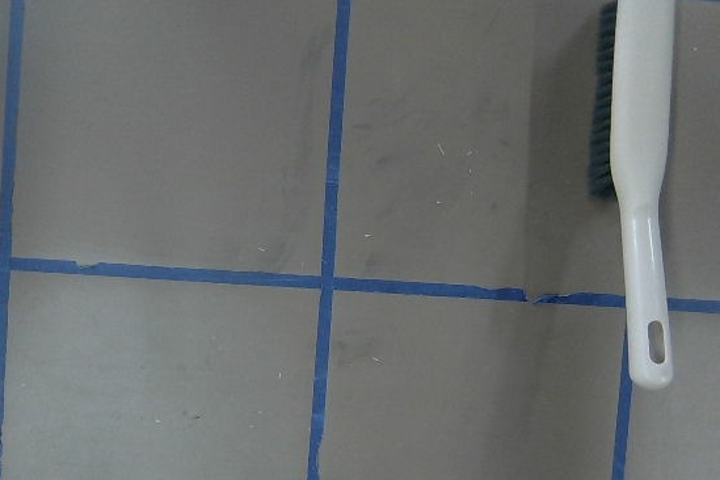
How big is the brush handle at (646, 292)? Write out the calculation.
Real size ≈ 12.5 cm
Endpoints: (641, 202), (652, 388)
Size in the image = sqrt((652 - 641)^2 + (388 - 202)^2) = 186 px
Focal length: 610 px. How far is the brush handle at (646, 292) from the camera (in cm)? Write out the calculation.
Depth = focal length * real size / size in the image = 610 * 12.5 / 186 = 41.0 cm
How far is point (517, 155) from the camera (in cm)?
46.3
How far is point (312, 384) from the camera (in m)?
0.469
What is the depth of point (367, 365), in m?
0.469
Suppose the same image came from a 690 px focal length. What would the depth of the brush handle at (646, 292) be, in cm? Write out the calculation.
Depth = focal length * real size / size in the image = 690 * 12.5 / 186 = 46.4 cm
